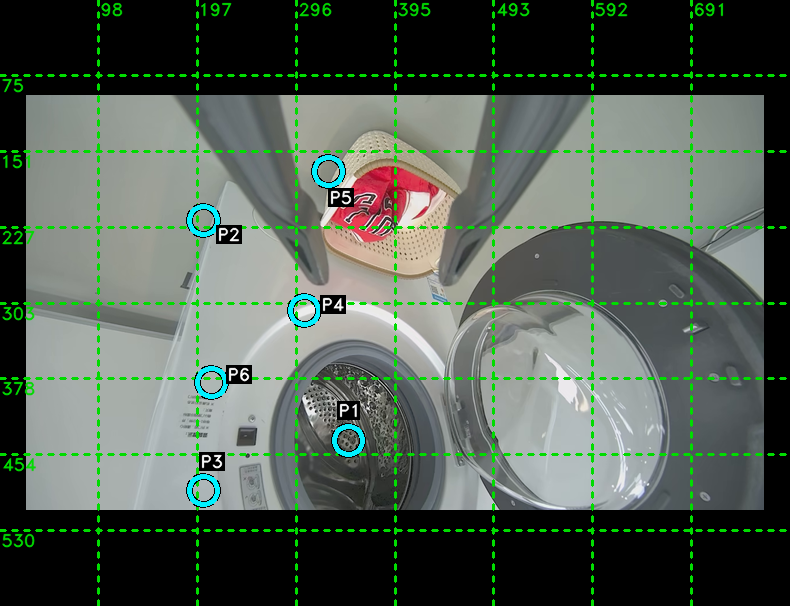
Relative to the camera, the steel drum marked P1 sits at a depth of 40.6 cm.
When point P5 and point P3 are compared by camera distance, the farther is point P5.
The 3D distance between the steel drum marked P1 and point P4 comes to 20.4 cm.
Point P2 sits 55.6 cm from the camera.
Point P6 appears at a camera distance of 31.4 cm.
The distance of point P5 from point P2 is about 27.6 cm.
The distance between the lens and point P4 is 44.6 cm.
